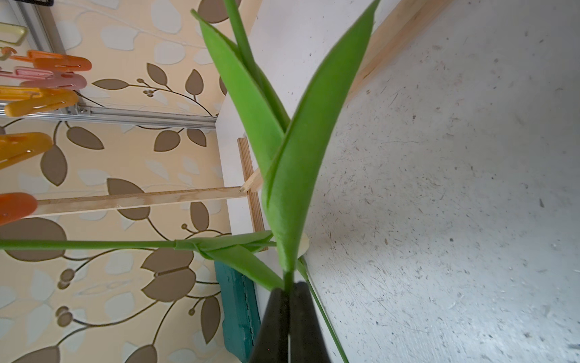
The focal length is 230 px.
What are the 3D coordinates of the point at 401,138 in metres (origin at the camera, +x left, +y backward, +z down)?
(-0.118, -0.242, -0.043)

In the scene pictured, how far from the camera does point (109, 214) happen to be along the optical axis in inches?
25.48

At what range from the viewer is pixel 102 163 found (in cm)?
68.2

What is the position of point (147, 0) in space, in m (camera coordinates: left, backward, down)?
(0.286, -0.434, -0.339)

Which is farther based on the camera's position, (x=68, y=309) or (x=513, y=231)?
(x=68, y=309)

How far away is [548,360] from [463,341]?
0.175ft

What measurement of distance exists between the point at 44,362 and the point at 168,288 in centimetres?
25.7

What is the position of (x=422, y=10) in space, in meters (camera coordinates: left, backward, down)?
(-0.127, -0.214, -0.154)

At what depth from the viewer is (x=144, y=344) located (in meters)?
0.60

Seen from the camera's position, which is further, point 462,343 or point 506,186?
point 462,343

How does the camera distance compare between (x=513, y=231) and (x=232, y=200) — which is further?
(x=232, y=200)

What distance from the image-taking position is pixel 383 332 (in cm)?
28.0

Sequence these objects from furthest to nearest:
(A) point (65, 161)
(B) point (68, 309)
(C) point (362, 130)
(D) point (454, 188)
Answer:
(A) point (65, 161)
(B) point (68, 309)
(C) point (362, 130)
(D) point (454, 188)

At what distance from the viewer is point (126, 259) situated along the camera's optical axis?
62.8cm

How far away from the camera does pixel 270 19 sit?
1.471 feet

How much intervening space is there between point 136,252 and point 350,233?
62.7 centimetres

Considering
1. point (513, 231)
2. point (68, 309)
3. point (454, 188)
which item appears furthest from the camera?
point (68, 309)

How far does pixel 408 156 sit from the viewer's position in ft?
0.78

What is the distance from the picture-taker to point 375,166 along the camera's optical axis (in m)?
0.27

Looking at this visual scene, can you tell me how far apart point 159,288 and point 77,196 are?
0.33 metres

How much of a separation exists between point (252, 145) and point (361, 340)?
0.32 meters

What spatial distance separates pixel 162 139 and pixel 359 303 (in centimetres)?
78.5

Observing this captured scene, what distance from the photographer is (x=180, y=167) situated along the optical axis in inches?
31.35
